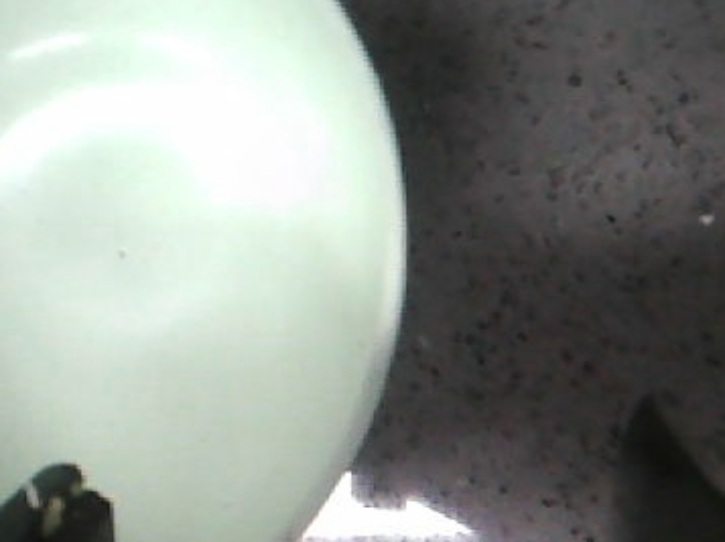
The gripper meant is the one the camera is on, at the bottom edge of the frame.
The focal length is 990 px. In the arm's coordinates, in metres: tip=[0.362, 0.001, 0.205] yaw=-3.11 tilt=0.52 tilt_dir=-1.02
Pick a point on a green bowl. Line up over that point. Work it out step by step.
Green bowl: pixel (27, 230)
Going straight down, the gripper lands at: (462, 451)
Gap right in the picture ≈ -0.091 m
Gap up in the picture ≈ 0.048 m
Picture right, in the arm's axes = (cos(yaw), sin(yaw)) = (cos(-3.11), sin(-3.11)) = (-1.000, -0.032)
Picture up, in the arm's axes = (-sin(yaw), cos(yaw)) = (0.032, -1.000)
Move = gap right × picture right + gap up × picture up = -0.091 × (-1.000, -0.032) + 0.048 × (0.032, -1.000) = (0.093, -0.045) m
New position = tip + move = (0.362, 0.001) + (0.093, -0.045) = (0.455, -0.044) m
Distance to move = √(0.093² + (-0.045)²) = 0.103 m
Lined up before the move (within 0.02 m)? 0.103 ≥ 0.02, so no
